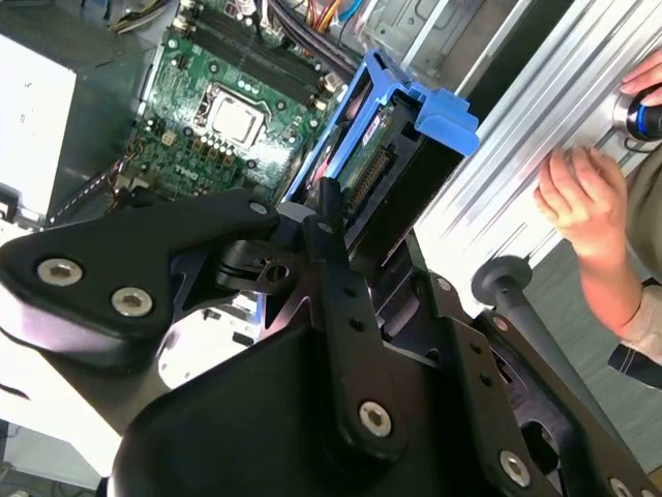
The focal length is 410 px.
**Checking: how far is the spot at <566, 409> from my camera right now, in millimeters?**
94

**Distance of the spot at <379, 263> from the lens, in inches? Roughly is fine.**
6

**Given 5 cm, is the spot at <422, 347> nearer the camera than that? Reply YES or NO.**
NO

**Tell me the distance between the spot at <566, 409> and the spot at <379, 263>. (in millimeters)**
68

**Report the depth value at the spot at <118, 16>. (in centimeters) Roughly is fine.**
39

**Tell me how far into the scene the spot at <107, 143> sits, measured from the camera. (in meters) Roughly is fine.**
0.40

